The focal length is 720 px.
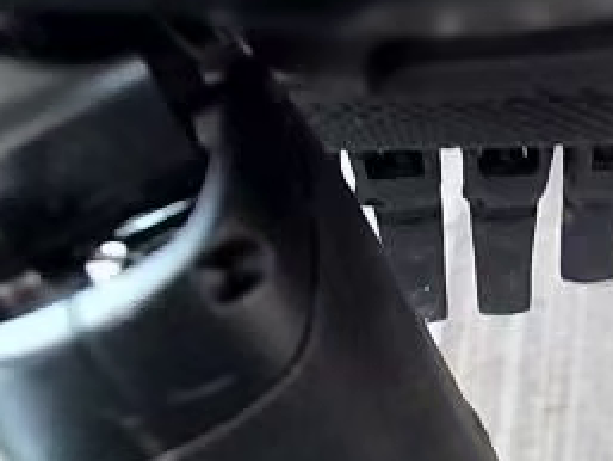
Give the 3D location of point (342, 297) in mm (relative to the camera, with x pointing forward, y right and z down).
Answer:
(74, 4, 7)

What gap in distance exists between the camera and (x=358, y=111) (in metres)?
0.078

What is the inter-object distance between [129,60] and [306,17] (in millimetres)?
15

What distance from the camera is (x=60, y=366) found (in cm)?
6.3

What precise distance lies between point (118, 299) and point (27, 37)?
22mm

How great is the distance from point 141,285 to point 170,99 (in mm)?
16

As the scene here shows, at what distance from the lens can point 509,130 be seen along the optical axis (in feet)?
0.257

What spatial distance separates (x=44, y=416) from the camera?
0.066 m

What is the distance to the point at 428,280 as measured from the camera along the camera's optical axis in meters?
0.147

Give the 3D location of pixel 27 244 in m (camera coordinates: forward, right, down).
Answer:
(0.068, -0.023, 0.001)

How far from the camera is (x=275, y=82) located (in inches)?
2.80

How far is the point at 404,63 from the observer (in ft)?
0.220

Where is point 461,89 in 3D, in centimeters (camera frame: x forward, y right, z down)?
(7.0, 1.5, -1.4)

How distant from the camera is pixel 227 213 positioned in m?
0.064

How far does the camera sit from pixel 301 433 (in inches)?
2.80
